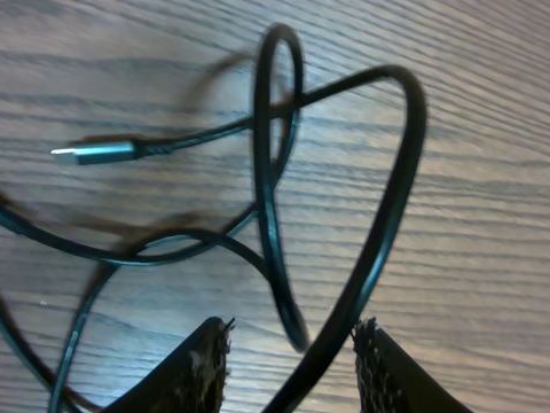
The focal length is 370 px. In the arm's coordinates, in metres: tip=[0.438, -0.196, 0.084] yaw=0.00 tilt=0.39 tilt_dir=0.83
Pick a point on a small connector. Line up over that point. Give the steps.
Small connector: pixel (120, 149)
Where the gripper would land: (245, 246)
Error right in the picture ≈ -0.052 m
Error up in the picture ≈ 0.046 m
Picture right, in the arm's axes = (cos(yaw), sin(yaw)) = (cos(0.00), sin(0.00)) = (1.000, 0.000)
Picture up, in the arm's axes = (-sin(yaw), cos(yaw)) = (0.000, 1.000)
Move = error right × picture right + error up × picture up = -0.052 × (1.000, 0.000) + 0.046 × (0.000, 1.000) = (-0.052, 0.046) m
New position = tip + move = (0.438, -0.196) + (-0.052, 0.046) = (0.386, -0.150) m
Distance to move = √((-0.052)² + 0.046²) = 0.069 m
Lined up before the move (within 0.02 m)? 0.069 ≥ 0.02, so no
